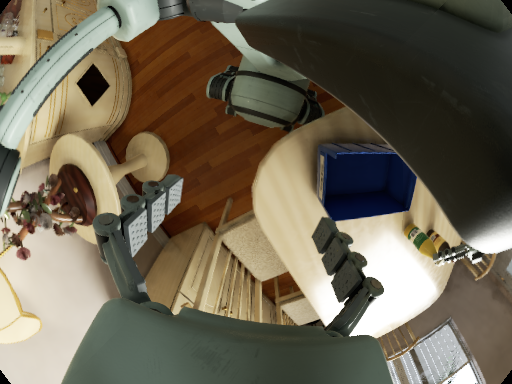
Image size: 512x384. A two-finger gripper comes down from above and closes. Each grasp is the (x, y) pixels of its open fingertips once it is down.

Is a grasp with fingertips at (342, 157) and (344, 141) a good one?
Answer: Yes

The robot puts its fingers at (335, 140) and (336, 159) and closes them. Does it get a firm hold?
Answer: Yes

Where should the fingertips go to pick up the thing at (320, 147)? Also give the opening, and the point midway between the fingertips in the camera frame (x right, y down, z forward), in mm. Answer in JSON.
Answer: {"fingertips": [[313, 159], [329, 162]], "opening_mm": 42, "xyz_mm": [151, -72, 409]}

